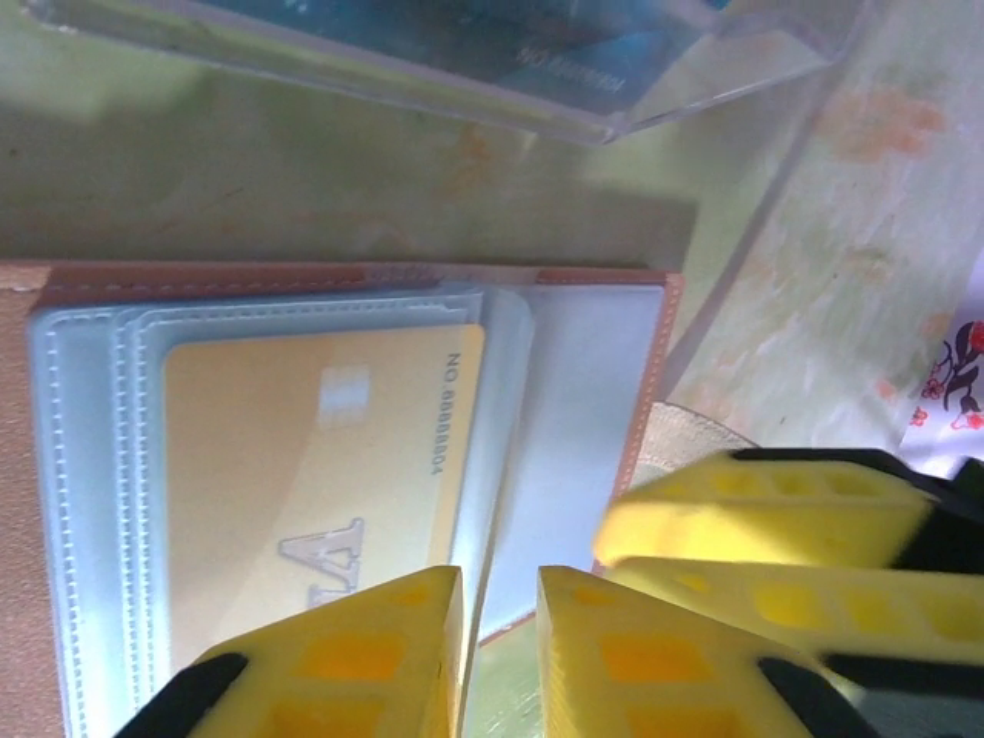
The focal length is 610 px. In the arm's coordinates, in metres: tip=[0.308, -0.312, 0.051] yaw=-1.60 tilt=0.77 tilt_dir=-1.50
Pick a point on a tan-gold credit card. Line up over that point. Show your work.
Tan-gold credit card: at (308, 446)
Spot straight below the gripper: (404, 485)
Offset right in the picture ≈ -0.017 m
Offset up in the picture ≈ 0.015 m
Picture right, in the arm's axes = (cos(yaw), sin(yaw)) = (cos(-1.60), sin(-1.60)) = (-0.029, -1.000)
Picture up, in the arm's axes = (-sin(yaw), cos(yaw)) = (1.000, -0.029)
Move = offset right * picture right + offset up * picture up = -0.017 * (-0.029, -1.000) + 0.015 * (1.000, -0.029) = (0.015, 0.017) m
New position = tip + move = (0.308, -0.312) + (0.015, 0.017) = (0.323, -0.295) m
Distance to move = sqrt(0.015^2 + 0.017^2) = 0.023 m
Lined up before moving (within 0.02 m)? 0.023 >= 0.02, so no
